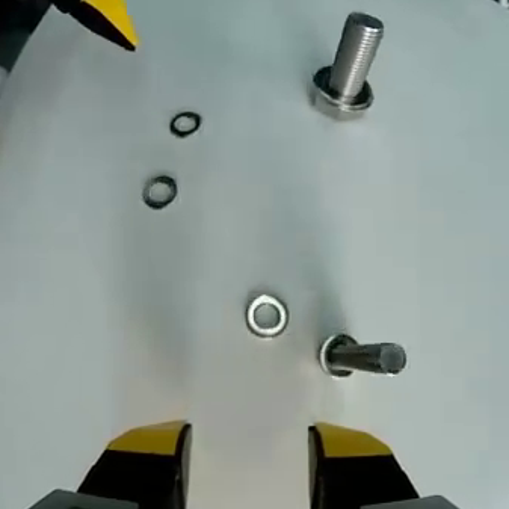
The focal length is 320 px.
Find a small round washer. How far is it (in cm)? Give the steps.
Location: (265, 299)
Opposite edges: (267, 295), (267, 337)
Size in pixels = 337 - 295 = 42 px
Actual size ~ 1.9 cm
Distance = focal length * actual size / size in pixels = 320 * 1.9 / 42 = 14.5 cm
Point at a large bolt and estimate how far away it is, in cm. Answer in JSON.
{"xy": [342, 95], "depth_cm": 14.8}
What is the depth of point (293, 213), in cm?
15.3
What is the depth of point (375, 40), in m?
0.11
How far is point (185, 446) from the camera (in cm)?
9.3
